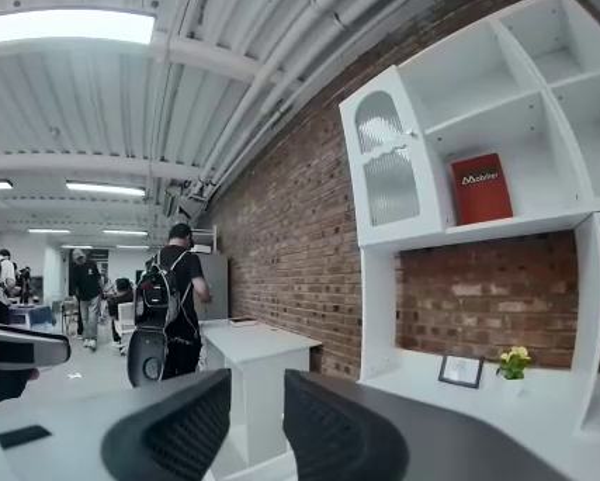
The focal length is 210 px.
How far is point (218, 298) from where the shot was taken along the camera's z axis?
2.376 m

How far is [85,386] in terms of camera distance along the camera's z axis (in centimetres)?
122.3

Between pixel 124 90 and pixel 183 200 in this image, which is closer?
pixel 124 90

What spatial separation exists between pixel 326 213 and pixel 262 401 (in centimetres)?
120.2

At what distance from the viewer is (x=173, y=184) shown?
3.265 metres

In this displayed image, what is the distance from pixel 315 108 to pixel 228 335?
182.8cm

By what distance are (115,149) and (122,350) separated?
3047mm

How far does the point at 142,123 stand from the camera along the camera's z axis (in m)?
1.861

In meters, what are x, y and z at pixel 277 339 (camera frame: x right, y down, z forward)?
(-0.138, 0.671, 1.343)

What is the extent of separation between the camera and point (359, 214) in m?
0.806

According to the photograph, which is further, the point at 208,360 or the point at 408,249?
the point at 208,360

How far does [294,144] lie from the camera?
1.731m

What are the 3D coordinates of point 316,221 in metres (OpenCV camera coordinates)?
(0.115, -0.128, 1.457)

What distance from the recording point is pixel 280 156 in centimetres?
188.0

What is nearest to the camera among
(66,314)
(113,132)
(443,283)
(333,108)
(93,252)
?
(443,283)

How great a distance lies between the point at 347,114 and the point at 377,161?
0.282m

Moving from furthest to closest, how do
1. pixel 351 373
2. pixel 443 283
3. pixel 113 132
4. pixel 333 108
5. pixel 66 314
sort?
pixel 66 314 > pixel 113 132 > pixel 333 108 > pixel 351 373 > pixel 443 283

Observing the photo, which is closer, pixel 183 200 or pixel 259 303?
pixel 259 303

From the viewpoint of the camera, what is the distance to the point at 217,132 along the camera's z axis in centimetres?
229.0

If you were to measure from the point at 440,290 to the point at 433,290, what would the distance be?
0.030 meters

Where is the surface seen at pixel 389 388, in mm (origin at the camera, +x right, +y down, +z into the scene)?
(336, 503, 633)

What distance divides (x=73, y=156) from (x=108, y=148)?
532 millimetres

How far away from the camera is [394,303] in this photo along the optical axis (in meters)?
0.896
